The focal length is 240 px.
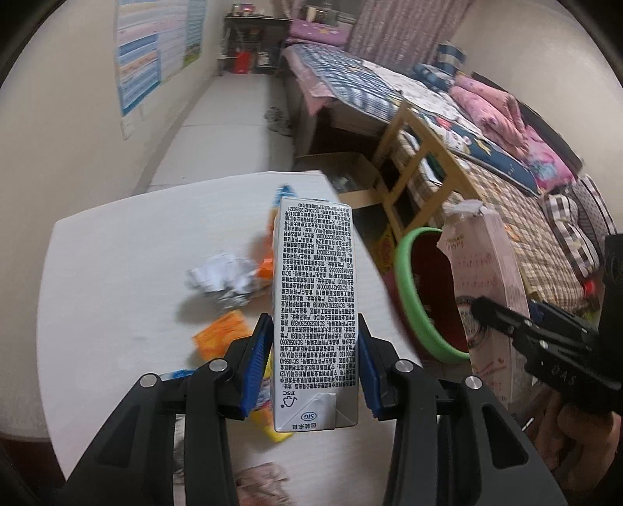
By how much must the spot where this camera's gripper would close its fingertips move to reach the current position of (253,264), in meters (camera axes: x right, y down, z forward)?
(-0.063, -0.032, 0.125)

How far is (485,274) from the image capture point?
145 millimetres

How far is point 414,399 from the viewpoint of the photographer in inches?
2.39

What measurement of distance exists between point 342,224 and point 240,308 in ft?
0.647

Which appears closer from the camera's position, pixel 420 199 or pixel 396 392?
pixel 396 392

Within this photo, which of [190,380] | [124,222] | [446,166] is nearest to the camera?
[190,380]

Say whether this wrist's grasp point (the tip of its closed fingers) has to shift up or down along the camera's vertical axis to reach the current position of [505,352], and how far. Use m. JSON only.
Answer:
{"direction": "down", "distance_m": 0.032}

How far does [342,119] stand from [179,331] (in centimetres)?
84.7

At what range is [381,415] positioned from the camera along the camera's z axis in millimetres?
65

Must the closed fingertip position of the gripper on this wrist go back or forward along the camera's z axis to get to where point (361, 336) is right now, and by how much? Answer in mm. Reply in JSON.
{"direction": "back", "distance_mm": 30}

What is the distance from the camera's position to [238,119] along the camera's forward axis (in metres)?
1.316

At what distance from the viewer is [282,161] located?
1.149 metres

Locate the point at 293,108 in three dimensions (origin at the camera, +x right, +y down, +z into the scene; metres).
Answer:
(-0.118, -0.943, 1.247)

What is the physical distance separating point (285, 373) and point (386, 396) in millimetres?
43

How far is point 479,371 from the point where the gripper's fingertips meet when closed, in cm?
14.8

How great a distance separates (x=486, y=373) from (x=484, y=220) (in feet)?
0.395

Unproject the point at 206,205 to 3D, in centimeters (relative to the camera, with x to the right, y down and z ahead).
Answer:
(-16.2, -8.7, 33.5)

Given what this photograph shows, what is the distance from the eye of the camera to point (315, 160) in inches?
31.87

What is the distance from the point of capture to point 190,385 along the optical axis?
0.064 metres

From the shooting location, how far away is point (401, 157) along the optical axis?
0.734 metres

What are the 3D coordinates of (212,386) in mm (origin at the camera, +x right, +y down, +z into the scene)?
(-32, 40, 65)

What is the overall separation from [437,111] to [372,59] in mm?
1976

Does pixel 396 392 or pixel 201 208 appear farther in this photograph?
pixel 201 208

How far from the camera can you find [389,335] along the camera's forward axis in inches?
11.68

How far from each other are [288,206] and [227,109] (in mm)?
1748

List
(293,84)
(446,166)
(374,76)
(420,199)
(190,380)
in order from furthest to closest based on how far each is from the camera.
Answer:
1. (293,84)
2. (374,76)
3. (420,199)
4. (446,166)
5. (190,380)

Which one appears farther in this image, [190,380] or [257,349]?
[257,349]
